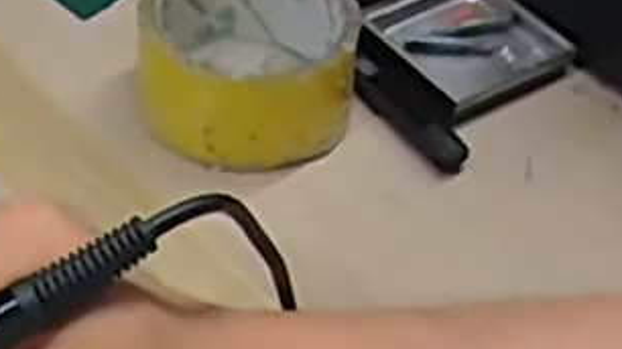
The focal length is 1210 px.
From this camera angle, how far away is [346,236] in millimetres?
457

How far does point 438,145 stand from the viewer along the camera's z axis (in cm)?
49.5

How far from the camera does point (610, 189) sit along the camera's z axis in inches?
19.88

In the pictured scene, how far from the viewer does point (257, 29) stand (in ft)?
1.731

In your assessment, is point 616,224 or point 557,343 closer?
point 557,343

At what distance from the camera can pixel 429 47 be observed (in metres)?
0.524

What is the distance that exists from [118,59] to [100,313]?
25.0cm

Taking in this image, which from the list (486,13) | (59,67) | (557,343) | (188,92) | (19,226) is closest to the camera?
(19,226)

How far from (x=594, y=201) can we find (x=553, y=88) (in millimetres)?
59

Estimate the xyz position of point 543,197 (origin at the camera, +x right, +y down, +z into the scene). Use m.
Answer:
(0.093, 0.010, 0.499)

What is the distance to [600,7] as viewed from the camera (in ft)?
1.719

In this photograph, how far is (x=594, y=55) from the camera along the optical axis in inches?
21.30

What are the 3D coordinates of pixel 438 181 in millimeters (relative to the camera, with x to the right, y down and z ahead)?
(50, 3, 490)

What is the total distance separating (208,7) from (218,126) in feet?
0.244

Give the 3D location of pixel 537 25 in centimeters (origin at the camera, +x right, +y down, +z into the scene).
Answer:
(9.9, -6.5, 54.5)

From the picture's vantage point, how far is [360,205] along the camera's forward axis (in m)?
0.471

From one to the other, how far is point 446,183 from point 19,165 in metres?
0.170

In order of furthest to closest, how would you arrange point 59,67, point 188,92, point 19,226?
point 59,67, point 188,92, point 19,226

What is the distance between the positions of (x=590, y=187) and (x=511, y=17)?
0.305 ft

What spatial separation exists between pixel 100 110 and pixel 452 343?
0.727 feet

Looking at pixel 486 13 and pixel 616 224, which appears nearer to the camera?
pixel 616 224

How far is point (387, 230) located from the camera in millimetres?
466

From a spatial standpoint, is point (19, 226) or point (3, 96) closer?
point (19, 226)
